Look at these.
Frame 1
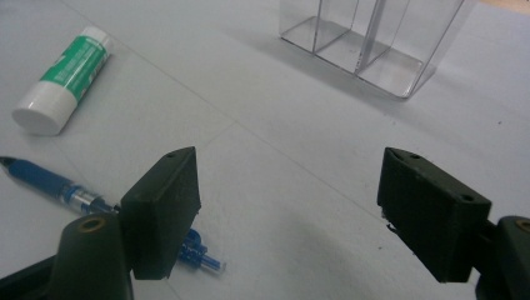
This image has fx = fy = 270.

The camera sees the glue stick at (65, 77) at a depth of 0.181 metres.
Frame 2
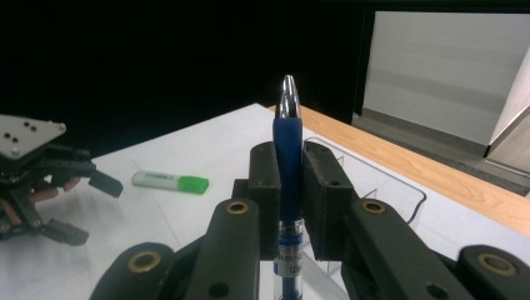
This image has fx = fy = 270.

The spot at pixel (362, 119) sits 1.946 metres from the camera.
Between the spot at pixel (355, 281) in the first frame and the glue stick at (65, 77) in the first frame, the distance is 0.215 metres.
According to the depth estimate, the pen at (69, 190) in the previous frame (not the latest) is 0.141 metres from the camera.
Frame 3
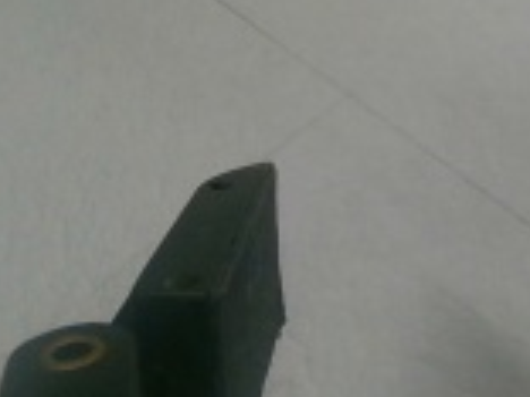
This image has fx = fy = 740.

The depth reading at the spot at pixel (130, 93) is 0.182 metres.
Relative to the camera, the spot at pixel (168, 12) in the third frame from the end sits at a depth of 0.283 metres.
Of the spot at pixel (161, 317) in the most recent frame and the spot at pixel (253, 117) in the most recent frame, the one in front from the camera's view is the spot at pixel (161, 317) in the most recent frame.
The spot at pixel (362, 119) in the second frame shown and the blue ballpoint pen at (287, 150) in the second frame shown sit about 1.990 metres from each other.
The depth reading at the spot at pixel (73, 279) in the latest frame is 0.154 metres.
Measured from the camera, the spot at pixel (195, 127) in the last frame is 0.172 metres away.
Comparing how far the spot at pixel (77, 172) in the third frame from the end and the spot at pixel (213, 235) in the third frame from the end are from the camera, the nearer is the spot at pixel (213, 235) in the third frame from the end.
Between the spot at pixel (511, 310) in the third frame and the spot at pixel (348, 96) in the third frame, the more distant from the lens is the spot at pixel (348, 96) in the third frame.
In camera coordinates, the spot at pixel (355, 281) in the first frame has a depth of 0.126 metres.
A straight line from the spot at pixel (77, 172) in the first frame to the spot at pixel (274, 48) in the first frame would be 0.178 metres long.
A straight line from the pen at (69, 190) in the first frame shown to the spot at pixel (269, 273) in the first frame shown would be 0.111 metres long.
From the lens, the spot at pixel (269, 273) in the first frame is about 0.129 metres away.
